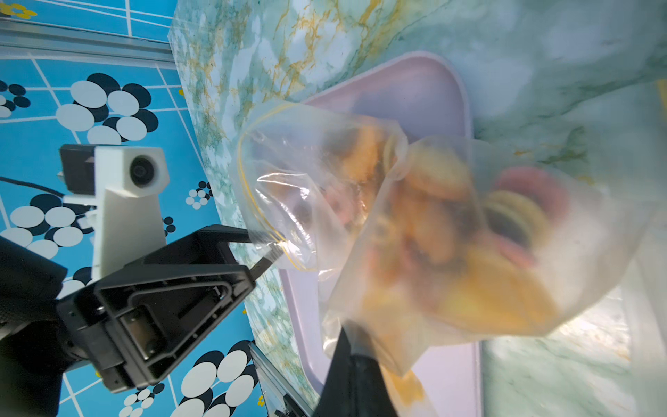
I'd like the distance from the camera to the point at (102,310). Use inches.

It's 5.5 in away.

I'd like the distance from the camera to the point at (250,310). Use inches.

It's 22.0 in away.

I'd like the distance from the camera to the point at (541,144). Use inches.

It's 4.4 in away.

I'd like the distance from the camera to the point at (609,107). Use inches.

It's 3.7 in away.

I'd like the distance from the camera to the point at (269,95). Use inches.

It's 10.4 in away.

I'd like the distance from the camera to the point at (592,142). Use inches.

It's 3.9 in away.

